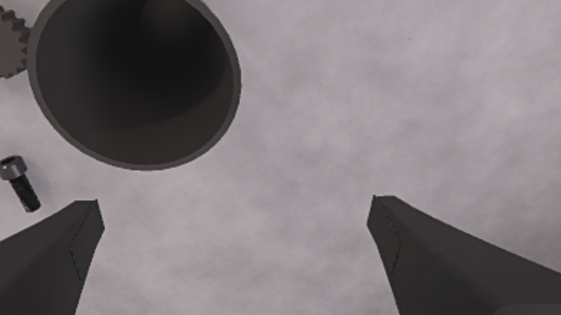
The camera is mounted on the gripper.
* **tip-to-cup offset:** 6.1cm to the left, 1.4cm up, 10.5cm forward.
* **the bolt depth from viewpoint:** 25.5cm.
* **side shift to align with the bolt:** 17.0cm to the left.
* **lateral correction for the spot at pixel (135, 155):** 4.3cm to the left.
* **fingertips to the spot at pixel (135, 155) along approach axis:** 3.6cm.
